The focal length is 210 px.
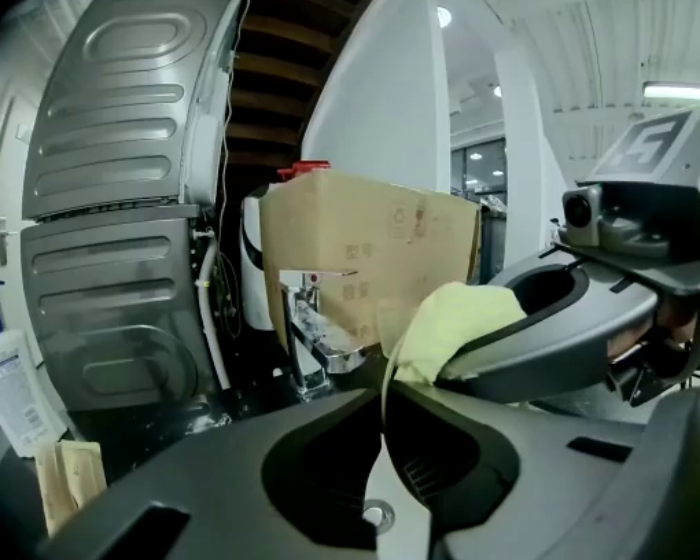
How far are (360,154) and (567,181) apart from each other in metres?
4.51

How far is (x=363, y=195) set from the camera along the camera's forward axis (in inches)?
13.46

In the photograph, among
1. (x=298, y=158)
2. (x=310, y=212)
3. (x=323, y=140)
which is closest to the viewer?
(x=310, y=212)

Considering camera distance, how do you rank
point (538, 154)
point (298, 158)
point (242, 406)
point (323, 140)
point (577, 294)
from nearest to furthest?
1. point (577, 294)
2. point (242, 406)
3. point (538, 154)
4. point (323, 140)
5. point (298, 158)

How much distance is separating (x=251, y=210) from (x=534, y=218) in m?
1.72

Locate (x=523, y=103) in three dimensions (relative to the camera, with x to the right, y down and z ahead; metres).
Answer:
(1.123, -1.231, 0.838)

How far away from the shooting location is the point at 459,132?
145.06 inches

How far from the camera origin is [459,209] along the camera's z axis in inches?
19.49

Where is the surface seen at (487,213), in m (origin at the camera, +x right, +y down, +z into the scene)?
(0.982, -0.491, 1.250)

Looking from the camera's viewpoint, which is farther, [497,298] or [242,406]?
[242,406]

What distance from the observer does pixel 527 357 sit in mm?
56

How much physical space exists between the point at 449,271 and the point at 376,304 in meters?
0.27

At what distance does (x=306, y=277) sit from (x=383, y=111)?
111.2 cm

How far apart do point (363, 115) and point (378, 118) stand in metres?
0.17

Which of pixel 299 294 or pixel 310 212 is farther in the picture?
pixel 310 212

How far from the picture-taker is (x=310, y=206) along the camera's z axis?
0.33 metres

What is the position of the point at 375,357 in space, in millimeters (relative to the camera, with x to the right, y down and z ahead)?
(44, 143, 367)

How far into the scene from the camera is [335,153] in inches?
53.60

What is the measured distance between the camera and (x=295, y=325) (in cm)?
24.3

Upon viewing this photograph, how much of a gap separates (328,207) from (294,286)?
0.14m

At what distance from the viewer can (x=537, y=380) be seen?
54 millimetres

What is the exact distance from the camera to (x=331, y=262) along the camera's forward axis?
0.35 m

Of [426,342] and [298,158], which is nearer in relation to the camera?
[426,342]
